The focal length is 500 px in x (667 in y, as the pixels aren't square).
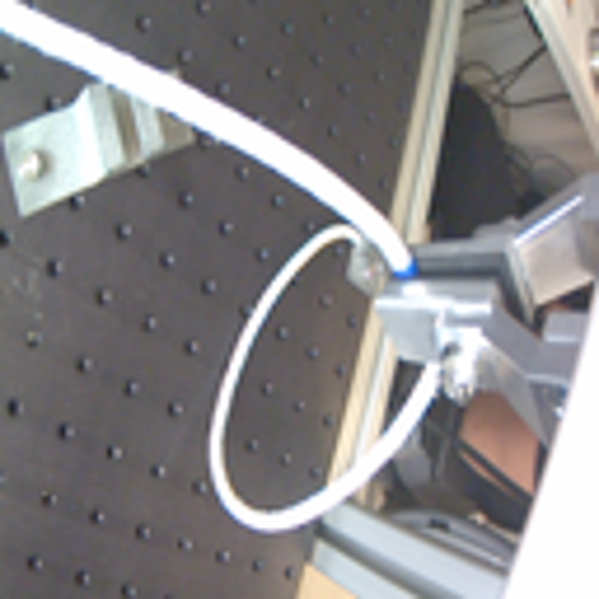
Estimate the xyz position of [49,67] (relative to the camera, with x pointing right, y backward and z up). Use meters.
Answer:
(-0.111, -0.197, 0.079)

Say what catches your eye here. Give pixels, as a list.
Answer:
- cable (222,428)

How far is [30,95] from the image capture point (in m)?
0.193

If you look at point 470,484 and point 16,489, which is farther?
point 470,484

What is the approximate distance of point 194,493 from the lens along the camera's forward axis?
250 mm

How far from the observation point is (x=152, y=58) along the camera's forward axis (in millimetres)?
228

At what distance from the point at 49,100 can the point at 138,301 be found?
82mm

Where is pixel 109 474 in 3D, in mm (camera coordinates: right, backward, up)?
(-89, -221, -61)

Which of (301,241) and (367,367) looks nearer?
(301,241)

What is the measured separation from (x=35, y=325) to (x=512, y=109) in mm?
1825

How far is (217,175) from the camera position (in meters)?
0.253

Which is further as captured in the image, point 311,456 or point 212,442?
point 311,456

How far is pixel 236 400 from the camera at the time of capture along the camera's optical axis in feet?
0.871

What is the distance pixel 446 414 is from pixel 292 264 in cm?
44.5

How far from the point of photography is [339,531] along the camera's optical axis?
0.303 meters

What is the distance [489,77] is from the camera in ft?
4.965

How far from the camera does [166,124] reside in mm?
231

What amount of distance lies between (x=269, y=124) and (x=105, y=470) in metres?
0.163
